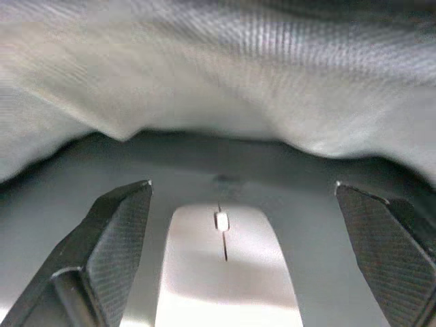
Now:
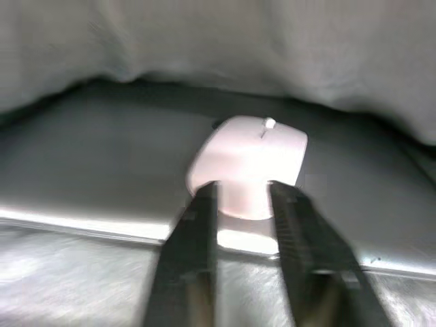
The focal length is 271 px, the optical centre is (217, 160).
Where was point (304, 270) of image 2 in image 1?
on the gripper
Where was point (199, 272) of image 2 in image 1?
on the gripper
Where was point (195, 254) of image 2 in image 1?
on the gripper
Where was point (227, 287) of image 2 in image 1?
out of view
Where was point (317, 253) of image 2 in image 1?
on the gripper
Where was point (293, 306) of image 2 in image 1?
on the gripper
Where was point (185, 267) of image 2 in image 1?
on the gripper
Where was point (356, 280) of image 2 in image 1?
on the gripper
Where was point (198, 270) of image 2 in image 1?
on the gripper
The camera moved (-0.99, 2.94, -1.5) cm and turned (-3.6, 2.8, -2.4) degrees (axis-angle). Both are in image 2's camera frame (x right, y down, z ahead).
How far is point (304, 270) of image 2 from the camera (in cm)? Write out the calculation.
Same point in image 1: it moves with the camera, so can't triangulate
Depth ≈ 6.2 cm
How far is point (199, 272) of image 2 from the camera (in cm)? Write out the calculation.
Same point in image 1: it moves with the camera, so can't triangulate
Depth ≈ 6.0 cm
